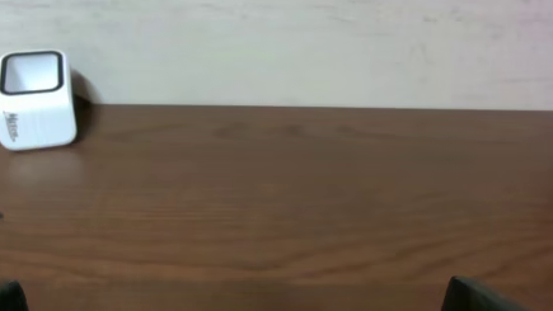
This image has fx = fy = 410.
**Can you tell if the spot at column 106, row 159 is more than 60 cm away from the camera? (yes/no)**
No.

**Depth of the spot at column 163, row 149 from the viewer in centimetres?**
Roughly 48.5 cm.

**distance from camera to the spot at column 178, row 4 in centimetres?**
It's 53.0 cm away.

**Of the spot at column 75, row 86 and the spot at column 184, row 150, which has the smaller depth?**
Should be the spot at column 184, row 150.

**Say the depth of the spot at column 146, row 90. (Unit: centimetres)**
It's roughly 58.5 cm from the lens.

